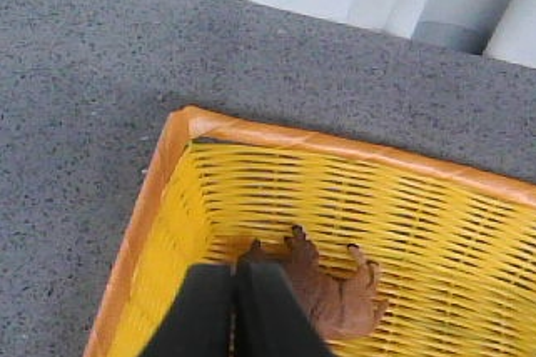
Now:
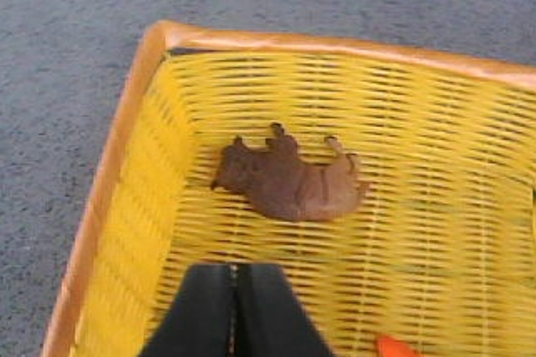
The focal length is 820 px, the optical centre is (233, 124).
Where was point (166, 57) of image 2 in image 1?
[188, 145]
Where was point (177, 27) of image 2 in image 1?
[203, 115]
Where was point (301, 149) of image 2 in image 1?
[320, 254]
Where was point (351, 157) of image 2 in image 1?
[371, 266]
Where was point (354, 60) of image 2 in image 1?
[388, 169]
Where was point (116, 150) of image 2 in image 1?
[126, 265]
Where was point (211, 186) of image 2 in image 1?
hidden
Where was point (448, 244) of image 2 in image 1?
out of view
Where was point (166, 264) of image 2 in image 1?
out of view
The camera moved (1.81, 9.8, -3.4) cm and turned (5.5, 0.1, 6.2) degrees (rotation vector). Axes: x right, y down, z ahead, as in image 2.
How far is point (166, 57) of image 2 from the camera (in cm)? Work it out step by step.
Same point in image 1: (188, 145)
Lens distortion: small
Without the rotation = (188, 145) rotated by (-5.5, -0.1, -6.2) degrees = (193, 229)
Parallax in y = 229 - 57 = 172 px
Pixels from centre = 229 - 124 = 105 px
Depth = (focal length * move down - pixels from centre * move ahead) / parallax = (820 * 9.8 - 105 * (-3.4)) / 172 = (8036 - (-357)) / 172 = 8393 / 172 = 48.8 cm
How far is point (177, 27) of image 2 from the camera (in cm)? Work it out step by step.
Same point in image 1: (203, 115)
Lens distortion: small
Without the rotation = (203, 115) rotated by (-5.5, -0.1, -6.2) degrees = (205, 197)
Parallax in y = 197 - 27 = 170 px
Pixels from centre = 197 - 124 = 73 px
Depth = (focal length * move down - pixels from centre * move ahead) / parallax = (820 * 9.8 - 73 * (-3.4)) / 170 = (8036 - (-248.2)) / 170 = 8284.2 / 170 = 48.7 cm
